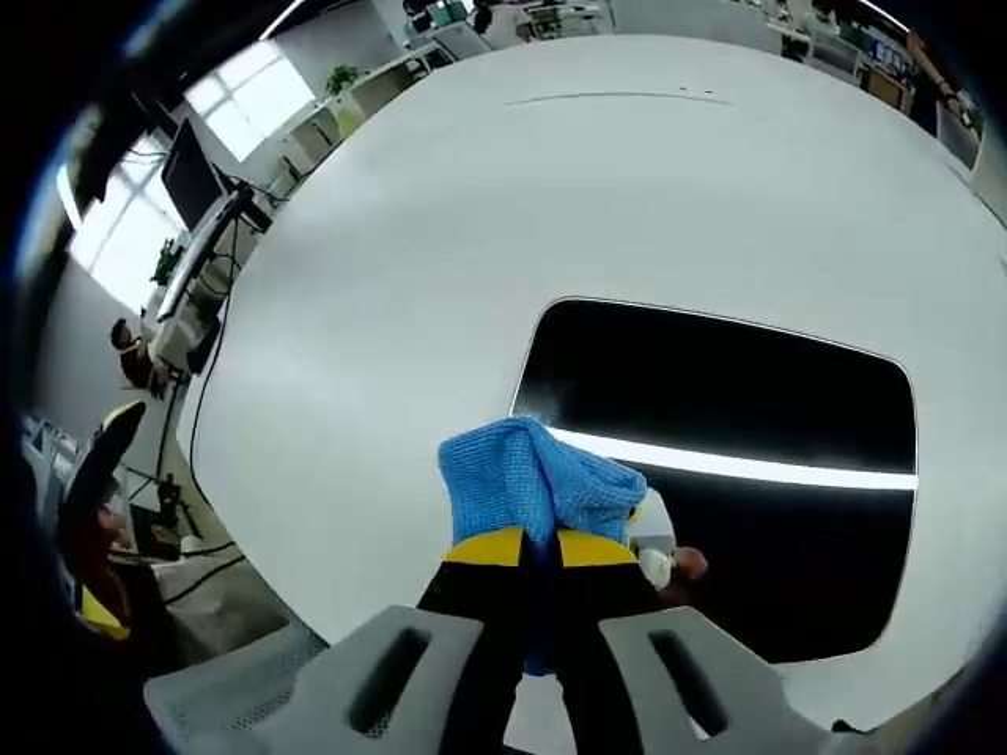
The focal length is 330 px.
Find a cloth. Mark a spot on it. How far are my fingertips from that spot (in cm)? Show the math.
Where the fingertips would meet: at (549, 518), depth ≈ 12.8 cm
Cloth: at (512, 475), depth ≈ 11.0 cm
Forward = object depth − fingertip depth = 11.0 − 12.8 = -1.8 cm
Right of the fingertips ≈ -1.4 cm
Down from the fingertips ≈ -2.4 cm
Distance = √(forward² + right² + down²) = √((-1.8)² + (-1.4)² + (-2.4)²) = 3.3 cm
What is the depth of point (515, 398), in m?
0.157
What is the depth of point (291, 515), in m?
0.179
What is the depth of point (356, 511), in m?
0.165
